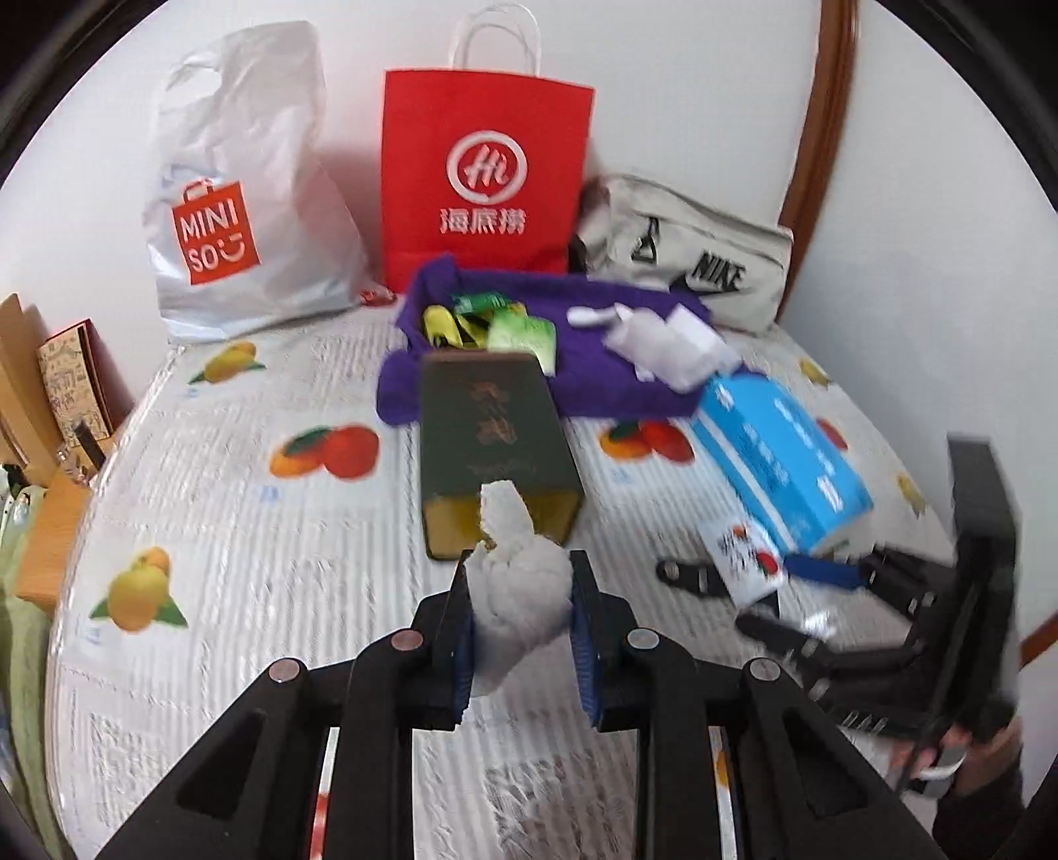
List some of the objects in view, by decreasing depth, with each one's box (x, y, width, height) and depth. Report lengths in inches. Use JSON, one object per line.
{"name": "white Nike bag", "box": [578, 175, 215, 158], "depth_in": 17.1}
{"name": "white plastic packet", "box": [666, 305, 77, 71], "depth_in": 14.3}
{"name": "red paper bag", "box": [382, 69, 212, 223], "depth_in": 13.9}
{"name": "green snack packet", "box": [453, 292, 58, 23], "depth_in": 13.2}
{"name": "yellow snack packet", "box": [423, 305, 41, 44], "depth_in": 13.0}
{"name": "green snack packet", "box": [486, 312, 70, 64], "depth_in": 12.3}
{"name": "purple cloth bin", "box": [377, 256, 333, 169], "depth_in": 11.7}
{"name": "small white card", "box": [699, 517, 89, 92], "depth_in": 9.4}
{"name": "blue tissue pack", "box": [692, 374, 181, 180], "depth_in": 9.3}
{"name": "brown book", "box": [420, 351, 164, 209], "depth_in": 8.5}

